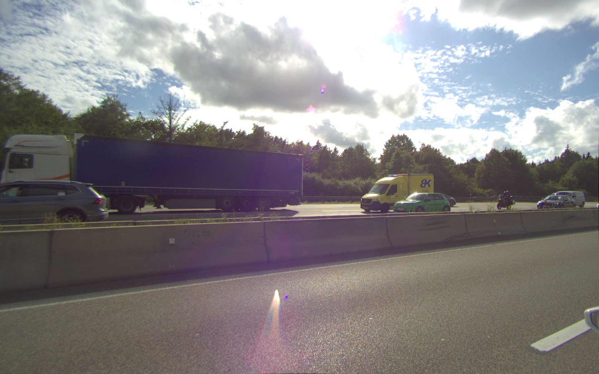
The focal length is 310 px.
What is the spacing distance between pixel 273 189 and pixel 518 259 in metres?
16.3

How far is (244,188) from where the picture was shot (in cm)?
2039

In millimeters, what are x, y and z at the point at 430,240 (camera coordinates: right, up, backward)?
(3668, -1418, -8781)

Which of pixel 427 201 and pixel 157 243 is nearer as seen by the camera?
pixel 157 243

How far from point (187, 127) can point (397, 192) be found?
44.7 metres

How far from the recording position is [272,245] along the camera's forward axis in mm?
6428

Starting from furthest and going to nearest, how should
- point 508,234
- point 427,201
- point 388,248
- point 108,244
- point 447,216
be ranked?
point 427,201, point 508,234, point 447,216, point 388,248, point 108,244

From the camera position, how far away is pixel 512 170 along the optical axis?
6680 centimetres

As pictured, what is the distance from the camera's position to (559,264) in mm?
6342

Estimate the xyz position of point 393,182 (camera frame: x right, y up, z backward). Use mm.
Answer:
(6789, 517, -22760)

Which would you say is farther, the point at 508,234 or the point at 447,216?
the point at 508,234

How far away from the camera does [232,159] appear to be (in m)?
20.0

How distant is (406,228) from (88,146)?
16354mm

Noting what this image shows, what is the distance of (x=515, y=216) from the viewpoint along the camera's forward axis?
38.1 feet

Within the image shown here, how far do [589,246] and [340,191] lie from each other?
1349 inches

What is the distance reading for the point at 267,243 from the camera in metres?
6.46

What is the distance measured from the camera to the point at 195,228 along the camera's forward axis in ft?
18.8

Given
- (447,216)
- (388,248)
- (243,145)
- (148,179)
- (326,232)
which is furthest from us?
(243,145)

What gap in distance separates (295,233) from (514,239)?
7279 mm

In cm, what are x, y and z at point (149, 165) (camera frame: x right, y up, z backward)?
(-868, 128, -1748)

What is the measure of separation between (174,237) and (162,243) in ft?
0.78

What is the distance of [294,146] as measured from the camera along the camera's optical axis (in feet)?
256

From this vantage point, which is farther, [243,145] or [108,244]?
[243,145]
